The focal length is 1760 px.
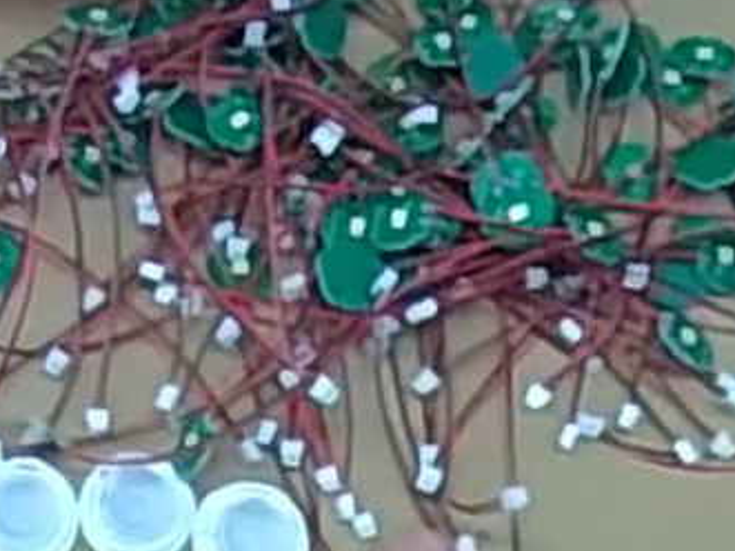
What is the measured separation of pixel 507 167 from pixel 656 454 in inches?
2.61

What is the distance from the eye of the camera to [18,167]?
364 mm

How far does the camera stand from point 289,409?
0.359 metres

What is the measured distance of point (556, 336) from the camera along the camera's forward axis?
378 mm

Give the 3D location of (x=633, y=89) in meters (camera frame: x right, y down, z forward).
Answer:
(0.058, -0.041, 0.398)

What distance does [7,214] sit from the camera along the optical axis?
0.363 meters

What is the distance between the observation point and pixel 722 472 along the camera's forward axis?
373 mm

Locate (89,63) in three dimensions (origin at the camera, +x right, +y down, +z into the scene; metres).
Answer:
(-0.059, -0.046, 0.373)

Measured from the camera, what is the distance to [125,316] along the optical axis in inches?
14.23

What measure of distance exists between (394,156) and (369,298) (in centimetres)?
3.8

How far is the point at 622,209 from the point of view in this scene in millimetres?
385

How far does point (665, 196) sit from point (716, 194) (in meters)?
0.012

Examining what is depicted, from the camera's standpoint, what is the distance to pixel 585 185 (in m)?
0.387

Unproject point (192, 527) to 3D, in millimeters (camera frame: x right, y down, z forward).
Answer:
(-35, 50, 348)

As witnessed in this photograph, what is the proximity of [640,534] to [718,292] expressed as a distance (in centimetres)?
5.6

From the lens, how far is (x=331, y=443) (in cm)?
35.9
